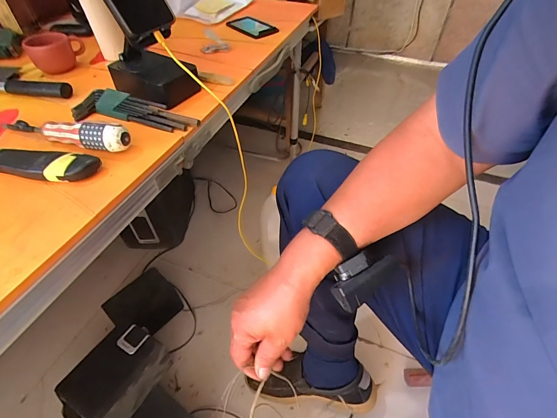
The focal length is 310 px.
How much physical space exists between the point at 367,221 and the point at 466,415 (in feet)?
0.572

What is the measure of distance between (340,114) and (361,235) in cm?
125.0

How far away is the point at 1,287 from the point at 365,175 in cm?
33.6

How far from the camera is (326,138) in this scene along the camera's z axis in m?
1.281

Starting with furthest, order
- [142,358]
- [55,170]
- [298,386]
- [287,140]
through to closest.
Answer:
[287,140] > [298,386] > [142,358] > [55,170]

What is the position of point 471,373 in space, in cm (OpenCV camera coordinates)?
(14.5, 12.3, 23.1)

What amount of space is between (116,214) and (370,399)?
0.589m

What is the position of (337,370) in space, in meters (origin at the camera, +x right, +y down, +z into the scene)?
(0.111, 0.303, 0.580)

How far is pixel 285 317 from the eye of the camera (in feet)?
1.026

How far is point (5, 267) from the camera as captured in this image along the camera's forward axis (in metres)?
0.270

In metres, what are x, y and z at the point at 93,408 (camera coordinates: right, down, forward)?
(-0.273, 0.294, 0.455)

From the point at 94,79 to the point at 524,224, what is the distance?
0.605 meters

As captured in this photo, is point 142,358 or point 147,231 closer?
point 142,358

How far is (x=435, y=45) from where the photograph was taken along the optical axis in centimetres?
159.2

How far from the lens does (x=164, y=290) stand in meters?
0.777

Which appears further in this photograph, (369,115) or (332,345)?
(369,115)

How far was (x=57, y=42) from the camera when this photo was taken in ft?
1.592

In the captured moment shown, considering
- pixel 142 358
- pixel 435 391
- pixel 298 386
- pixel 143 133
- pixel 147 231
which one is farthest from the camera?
pixel 147 231

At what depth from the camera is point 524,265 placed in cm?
18.3

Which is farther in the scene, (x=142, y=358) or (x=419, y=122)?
(x=142, y=358)

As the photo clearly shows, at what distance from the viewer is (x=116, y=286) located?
2.916 feet

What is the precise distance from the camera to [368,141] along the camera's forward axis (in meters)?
1.288

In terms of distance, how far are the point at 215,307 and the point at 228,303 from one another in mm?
35
